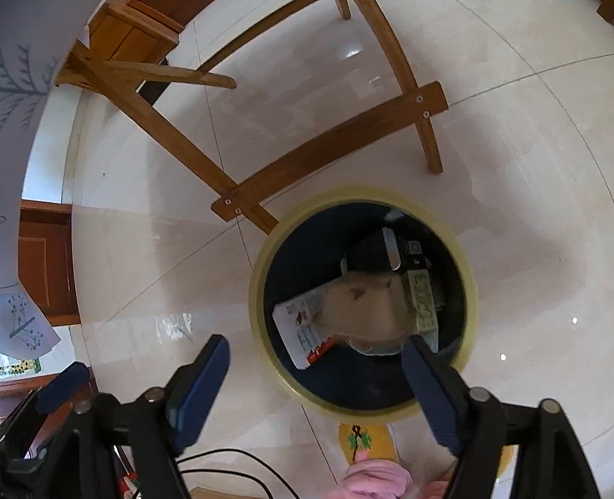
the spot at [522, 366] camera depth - 34.6 cm
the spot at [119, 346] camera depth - 98.5 cm
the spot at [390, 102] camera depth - 33.3 cm
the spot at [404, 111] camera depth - 33.6 cm
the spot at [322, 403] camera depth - 26.5 cm
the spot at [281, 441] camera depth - 57.1 cm
